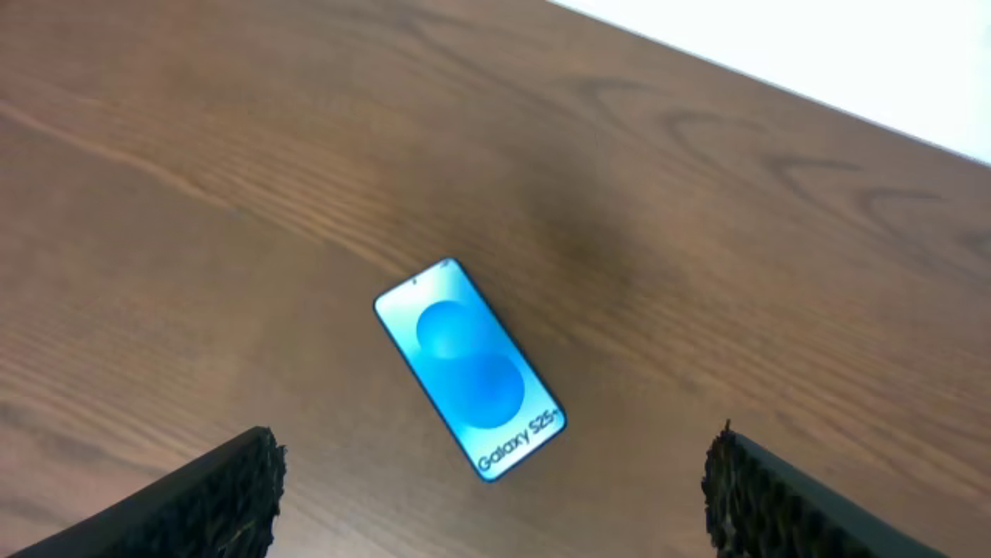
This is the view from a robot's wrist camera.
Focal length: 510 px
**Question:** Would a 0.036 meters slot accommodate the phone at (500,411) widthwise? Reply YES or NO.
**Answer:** NO

